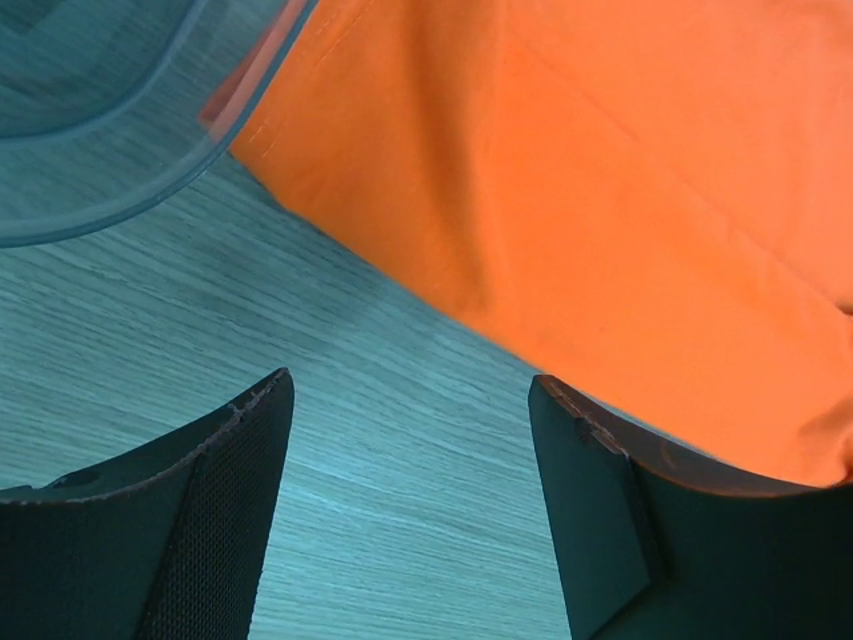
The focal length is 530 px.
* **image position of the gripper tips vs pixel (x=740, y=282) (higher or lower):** Lower.
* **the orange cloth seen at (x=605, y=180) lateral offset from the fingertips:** 8.2 centimetres to the right.
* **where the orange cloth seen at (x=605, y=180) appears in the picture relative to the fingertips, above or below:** Above.
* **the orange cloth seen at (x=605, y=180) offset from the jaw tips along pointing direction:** 11.2 centimetres.
